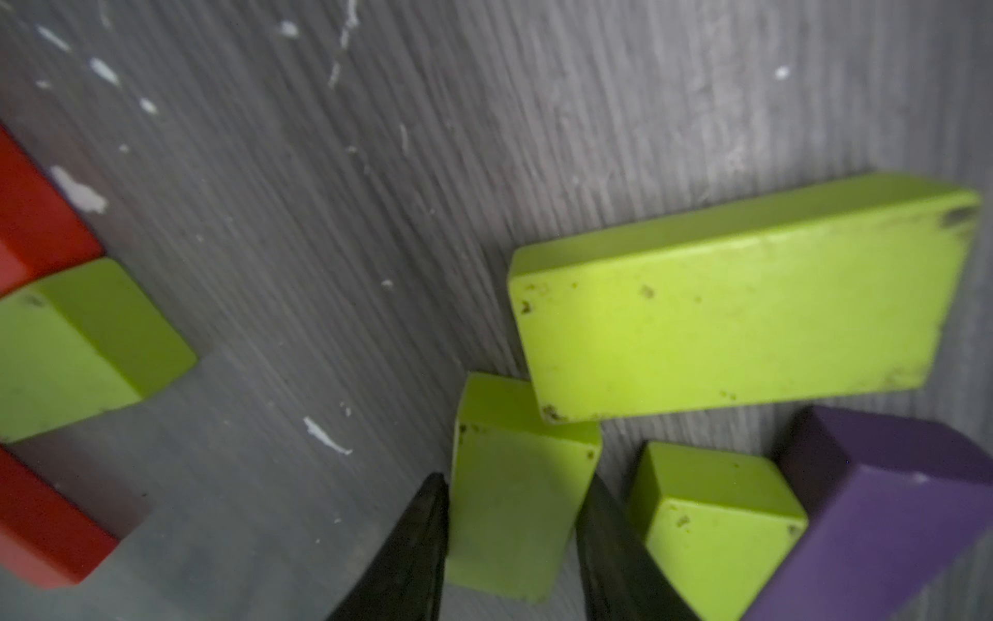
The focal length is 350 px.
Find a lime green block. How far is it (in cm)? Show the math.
Pixel: (522, 464)
Opposite edges: (452, 475), (581, 504)
Apparent size = sqrt((581 - 452)^2 + (504 - 475)^2) = 132 px
Actual size: about 3.0 cm
Depth = focal length * actual size / apparent size = 350 * 3.0 / 132 = 8.0 cm
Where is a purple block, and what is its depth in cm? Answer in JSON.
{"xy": [891, 479], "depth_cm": 6.3}
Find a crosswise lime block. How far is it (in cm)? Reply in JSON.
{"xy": [719, 518], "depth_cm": 7.3}
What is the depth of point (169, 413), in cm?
10.4
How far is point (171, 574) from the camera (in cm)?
15.0
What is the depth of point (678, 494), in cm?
7.4
